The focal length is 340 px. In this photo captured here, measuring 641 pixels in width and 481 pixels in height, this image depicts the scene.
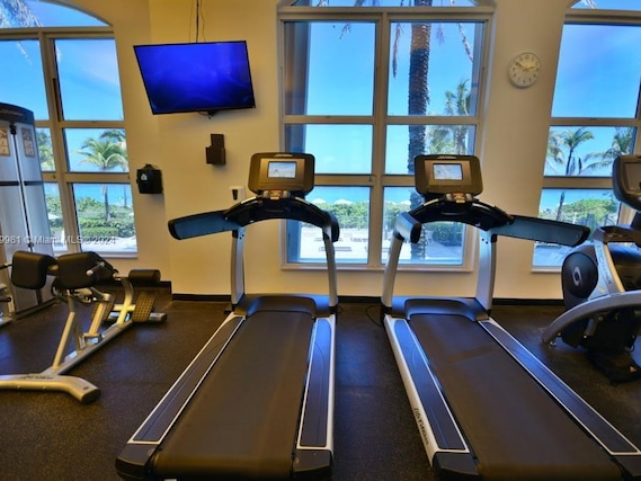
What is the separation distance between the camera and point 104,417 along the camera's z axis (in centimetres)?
207

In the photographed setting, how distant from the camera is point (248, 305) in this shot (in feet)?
9.83

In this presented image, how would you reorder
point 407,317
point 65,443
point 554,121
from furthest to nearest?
1. point 554,121
2. point 407,317
3. point 65,443

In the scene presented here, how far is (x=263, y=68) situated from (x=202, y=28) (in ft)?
2.19

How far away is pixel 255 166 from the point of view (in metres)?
2.79

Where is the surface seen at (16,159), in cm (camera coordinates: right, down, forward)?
(-289, -77, 332)

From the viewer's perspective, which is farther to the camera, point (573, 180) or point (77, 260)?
point (573, 180)

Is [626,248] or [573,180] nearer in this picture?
[626,248]

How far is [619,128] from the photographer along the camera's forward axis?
11.3ft

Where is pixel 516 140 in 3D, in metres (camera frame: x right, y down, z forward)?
(1.92, -0.98, 3.28)

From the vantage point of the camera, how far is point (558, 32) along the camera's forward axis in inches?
123

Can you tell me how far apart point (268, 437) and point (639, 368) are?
2613 mm

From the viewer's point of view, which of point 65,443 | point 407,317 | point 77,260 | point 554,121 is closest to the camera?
point 65,443

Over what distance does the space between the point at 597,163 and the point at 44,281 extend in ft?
16.6

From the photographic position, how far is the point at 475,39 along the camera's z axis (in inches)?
132

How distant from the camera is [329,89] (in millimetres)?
3501

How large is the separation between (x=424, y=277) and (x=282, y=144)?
80.9 inches

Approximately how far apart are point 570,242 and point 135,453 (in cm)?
272

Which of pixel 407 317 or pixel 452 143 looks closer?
pixel 407 317

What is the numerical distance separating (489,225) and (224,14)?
3072 millimetres

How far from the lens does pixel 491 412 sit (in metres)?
1.73

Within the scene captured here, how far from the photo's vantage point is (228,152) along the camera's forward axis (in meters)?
3.47

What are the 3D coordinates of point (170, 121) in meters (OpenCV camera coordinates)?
(-1.51, -1.20, 3.47)
